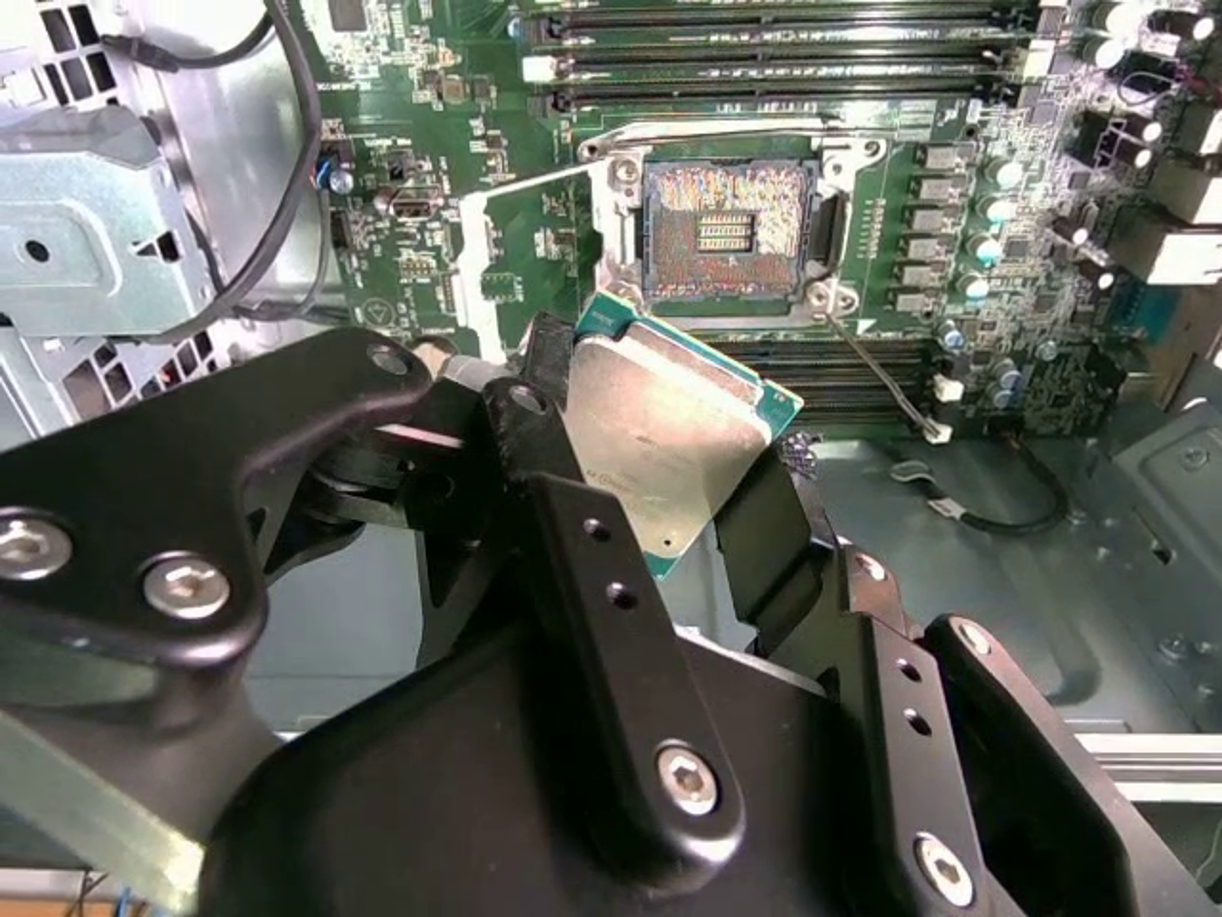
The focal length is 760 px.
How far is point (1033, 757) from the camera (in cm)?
9.3
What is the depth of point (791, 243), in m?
0.270
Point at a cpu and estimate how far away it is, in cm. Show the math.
Position in the image: (669, 430)
Endpoints: (571, 356), (731, 489)
Span in the image = sqrt((731 - 571)^2 + (489 - 356)^2) = 208 px
Actual span: about 4.2 cm
Depth = focal length * actual span / span in the image = 760 * 4.2 / 208 = 15.3 cm
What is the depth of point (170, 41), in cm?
24.4
